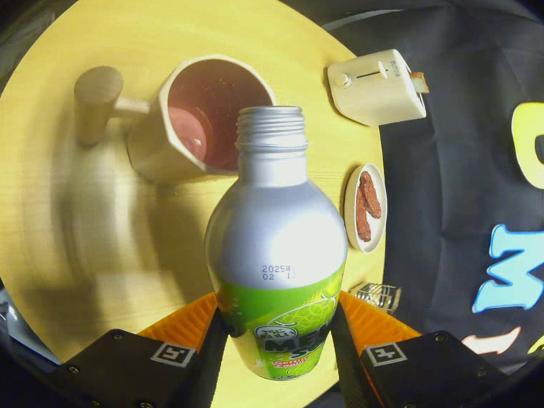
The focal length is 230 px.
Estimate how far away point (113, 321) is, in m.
0.173
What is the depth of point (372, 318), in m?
0.103
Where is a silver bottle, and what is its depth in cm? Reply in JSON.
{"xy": [274, 235], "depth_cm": 8.2}
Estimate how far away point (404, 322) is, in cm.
62.5
